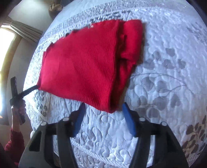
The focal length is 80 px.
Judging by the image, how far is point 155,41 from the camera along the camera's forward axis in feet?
0.447

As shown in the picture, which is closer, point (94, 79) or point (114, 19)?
point (94, 79)

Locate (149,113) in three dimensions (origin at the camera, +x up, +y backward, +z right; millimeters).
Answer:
(-49, -116, 80)

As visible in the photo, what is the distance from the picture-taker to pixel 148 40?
0.480ft

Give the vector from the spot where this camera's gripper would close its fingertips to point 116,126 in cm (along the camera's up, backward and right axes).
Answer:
(-4.3, -0.8, 2.3)

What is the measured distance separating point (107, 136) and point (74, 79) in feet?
0.499

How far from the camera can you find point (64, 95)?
201 millimetres

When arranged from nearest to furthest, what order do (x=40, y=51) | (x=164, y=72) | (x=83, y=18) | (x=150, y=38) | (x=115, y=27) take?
(x=164, y=72)
(x=150, y=38)
(x=115, y=27)
(x=83, y=18)
(x=40, y=51)

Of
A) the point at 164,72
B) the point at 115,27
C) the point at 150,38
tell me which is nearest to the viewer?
the point at 164,72

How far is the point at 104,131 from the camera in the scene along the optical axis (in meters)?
0.144

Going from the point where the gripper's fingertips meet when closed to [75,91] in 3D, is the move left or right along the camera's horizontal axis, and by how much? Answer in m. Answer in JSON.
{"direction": "left", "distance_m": 0.067}

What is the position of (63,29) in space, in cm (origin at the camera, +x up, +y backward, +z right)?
(34.9, -36.4, -25.5)

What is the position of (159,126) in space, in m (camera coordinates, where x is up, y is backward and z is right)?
(-0.044, -0.060, 0.060)

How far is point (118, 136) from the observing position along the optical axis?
129mm

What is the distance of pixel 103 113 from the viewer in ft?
0.522

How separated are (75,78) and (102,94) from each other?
0.083 metres

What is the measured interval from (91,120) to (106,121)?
0.037 meters

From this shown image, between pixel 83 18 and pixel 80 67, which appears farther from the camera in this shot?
pixel 83 18

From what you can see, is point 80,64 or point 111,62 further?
point 80,64

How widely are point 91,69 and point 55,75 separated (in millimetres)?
146

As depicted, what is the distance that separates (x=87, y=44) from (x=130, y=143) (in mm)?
252

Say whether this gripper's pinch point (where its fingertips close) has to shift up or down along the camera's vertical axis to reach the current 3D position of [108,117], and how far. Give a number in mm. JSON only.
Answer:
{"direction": "down", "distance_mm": 30}

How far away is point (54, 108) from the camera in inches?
9.13

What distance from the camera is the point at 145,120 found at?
0.071 metres

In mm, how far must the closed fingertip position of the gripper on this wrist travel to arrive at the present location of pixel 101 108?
18

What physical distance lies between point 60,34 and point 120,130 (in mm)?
530

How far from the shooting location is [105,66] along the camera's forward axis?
0.156 metres
